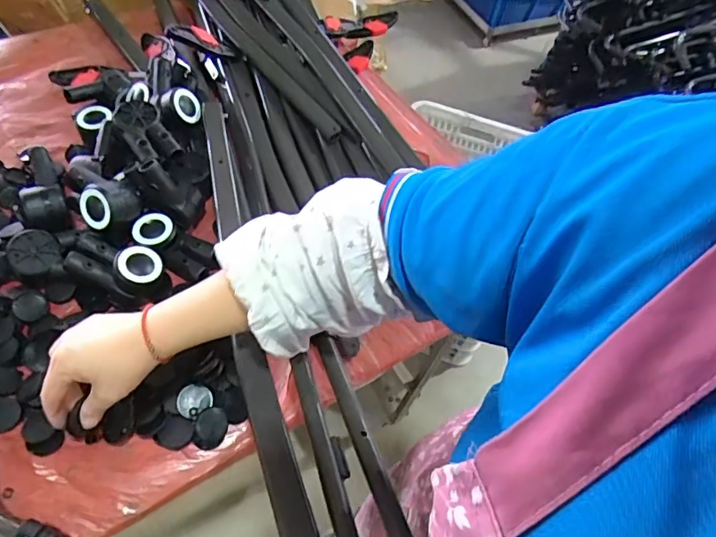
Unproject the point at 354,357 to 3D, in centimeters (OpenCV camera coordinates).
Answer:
(-0.5, 10.3, 59.3)

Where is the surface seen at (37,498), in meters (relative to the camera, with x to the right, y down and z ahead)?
(-0.310, 0.223, 0.474)

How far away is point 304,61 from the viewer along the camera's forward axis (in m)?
0.816

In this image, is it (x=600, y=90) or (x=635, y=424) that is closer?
(x=635, y=424)

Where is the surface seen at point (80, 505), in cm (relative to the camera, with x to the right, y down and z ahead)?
(-26.7, 22.7, 47.3)

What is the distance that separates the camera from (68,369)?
40.9 centimetres

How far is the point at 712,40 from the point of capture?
65.06 inches

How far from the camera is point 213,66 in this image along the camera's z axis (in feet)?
2.628

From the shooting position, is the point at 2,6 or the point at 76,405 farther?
the point at 2,6

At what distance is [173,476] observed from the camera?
502 millimetres

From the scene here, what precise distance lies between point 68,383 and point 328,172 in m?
0.441

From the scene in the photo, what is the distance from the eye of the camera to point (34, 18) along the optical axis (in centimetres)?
91.7

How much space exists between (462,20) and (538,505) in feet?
9.237

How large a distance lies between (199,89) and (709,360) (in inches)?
29.80

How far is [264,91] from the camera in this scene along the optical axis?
2.583ft

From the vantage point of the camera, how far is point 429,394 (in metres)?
1.416

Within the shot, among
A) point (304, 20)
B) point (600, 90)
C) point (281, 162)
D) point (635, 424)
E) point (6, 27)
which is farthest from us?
point (600, 90)

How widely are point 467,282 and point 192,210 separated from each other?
18.14 inches

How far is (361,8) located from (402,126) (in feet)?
2.426

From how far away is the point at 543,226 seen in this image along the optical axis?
9.73 inches

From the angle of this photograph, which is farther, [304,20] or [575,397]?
[304,20]

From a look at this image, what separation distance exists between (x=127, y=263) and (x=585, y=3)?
1790mm

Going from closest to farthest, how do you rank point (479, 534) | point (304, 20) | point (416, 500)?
point (479, 534) < point (416, 500) < point (304, 20)
